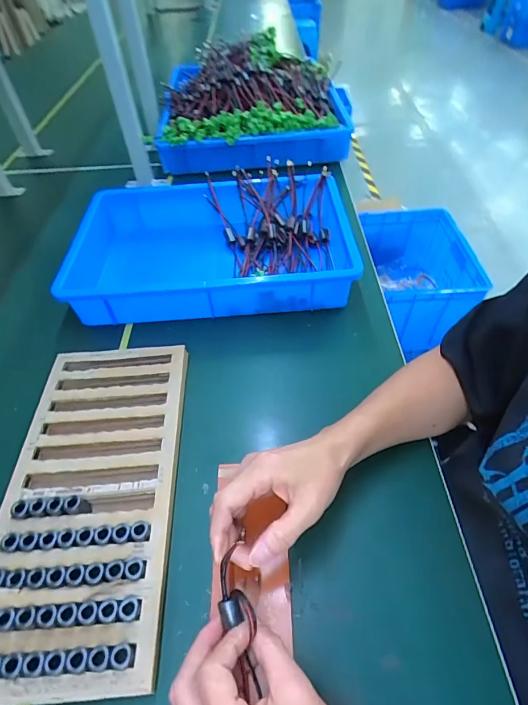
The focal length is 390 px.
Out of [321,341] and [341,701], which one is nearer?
[341,701]

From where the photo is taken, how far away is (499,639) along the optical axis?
1.125 ft

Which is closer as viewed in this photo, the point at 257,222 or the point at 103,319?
the point at 103,319

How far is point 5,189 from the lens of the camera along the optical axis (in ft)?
2.666

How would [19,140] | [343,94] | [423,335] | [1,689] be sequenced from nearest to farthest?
[1,689], [19,140], [423,335], [343,94]

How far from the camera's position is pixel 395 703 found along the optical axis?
0.314m

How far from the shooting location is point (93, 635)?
331 millimetres

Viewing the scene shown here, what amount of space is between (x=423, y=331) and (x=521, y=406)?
850 mm

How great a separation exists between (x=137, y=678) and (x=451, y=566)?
0.982ft

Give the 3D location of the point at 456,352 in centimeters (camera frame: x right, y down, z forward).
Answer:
(20.9, 0.0, 42.4)

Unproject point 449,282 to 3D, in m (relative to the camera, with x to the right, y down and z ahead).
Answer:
(0.553, -0.207, 1.163)

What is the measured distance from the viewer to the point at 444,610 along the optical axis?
363mm

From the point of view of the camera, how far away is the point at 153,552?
0.373 metres

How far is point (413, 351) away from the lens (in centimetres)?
118.2

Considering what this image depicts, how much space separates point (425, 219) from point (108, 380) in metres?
1.127

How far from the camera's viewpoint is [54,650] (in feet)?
1.070

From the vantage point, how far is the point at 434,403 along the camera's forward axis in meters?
0.411

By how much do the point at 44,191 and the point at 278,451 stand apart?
0.832 metres

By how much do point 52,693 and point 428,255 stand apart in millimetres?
1364

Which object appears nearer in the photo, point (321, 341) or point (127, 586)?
point (127, 586)

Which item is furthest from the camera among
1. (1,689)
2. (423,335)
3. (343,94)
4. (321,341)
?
(343,94)

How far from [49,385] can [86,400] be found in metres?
0.057

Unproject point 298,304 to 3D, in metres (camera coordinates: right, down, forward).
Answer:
(0.051, -0.071, 0.585)
